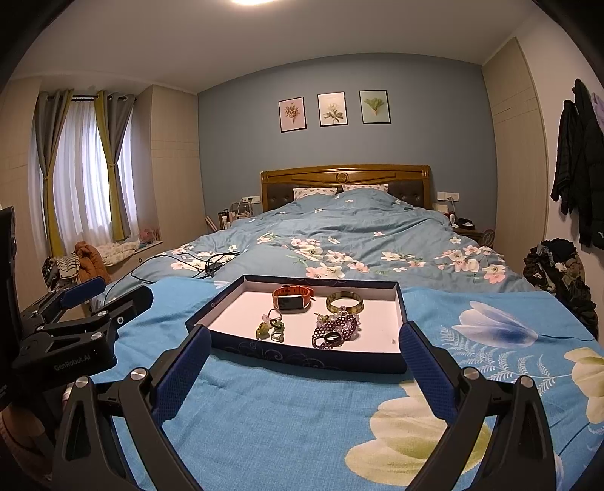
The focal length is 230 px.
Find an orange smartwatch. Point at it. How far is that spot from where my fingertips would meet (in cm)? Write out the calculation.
Where the fingertips would meet: pixel (305, 325), depth: about 12.9 cm
Orange smartwatch: pixel (290, 297), depth: about 37.1 cm
Ahead = object depth - fingertip depth = 37.1 - 12.9 = 24.2 cm
Right of the fingertips: about -2.2 cm
Down from the fingertips: about 2.1 cm
Distance = sqrt(ahead^2 + right^2 + down^2) = sqrt(24.2^2 + (-2.2)^2 + 2.1^2) = 24.4 cm
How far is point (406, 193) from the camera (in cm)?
205.3
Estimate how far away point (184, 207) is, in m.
2.54
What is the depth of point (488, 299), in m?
0.33
